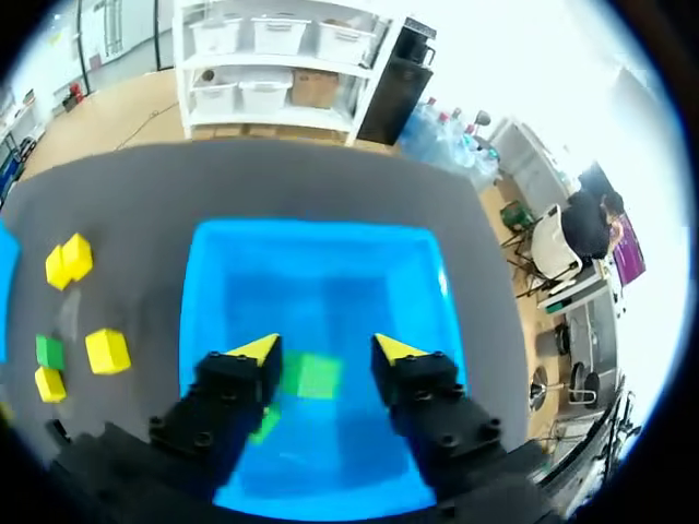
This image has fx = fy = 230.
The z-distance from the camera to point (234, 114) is 113.8 cm.
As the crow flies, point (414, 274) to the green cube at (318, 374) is 11.1 cm.
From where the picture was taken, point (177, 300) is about 16.6 cm away.
